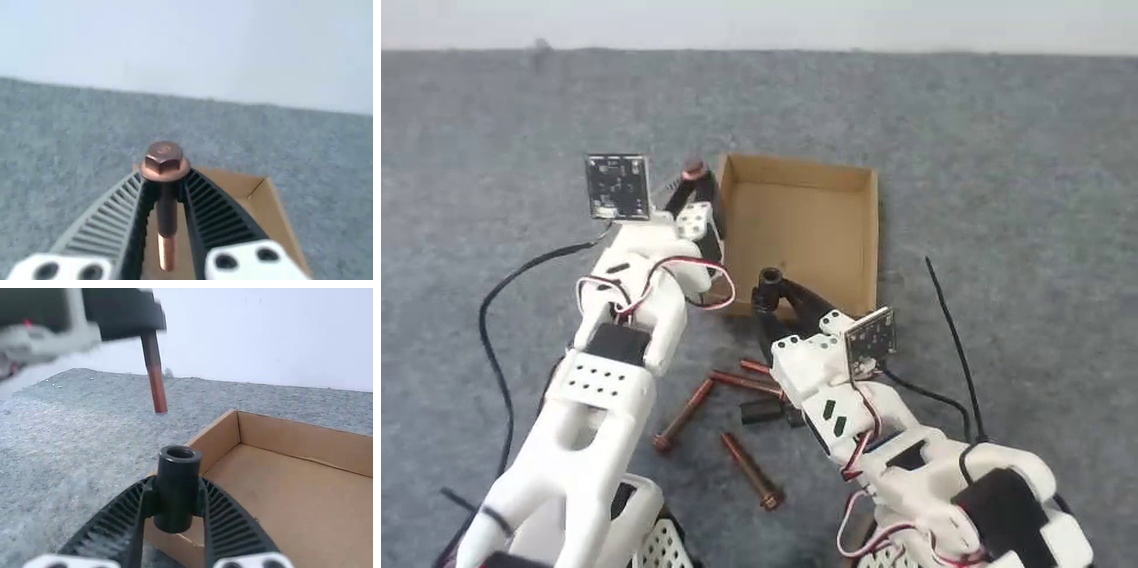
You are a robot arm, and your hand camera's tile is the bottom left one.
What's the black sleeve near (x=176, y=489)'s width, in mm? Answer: 19 mm.
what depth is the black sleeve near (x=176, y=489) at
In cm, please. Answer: 10.8 cm.
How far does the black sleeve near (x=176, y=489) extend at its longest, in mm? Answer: 38 mm.
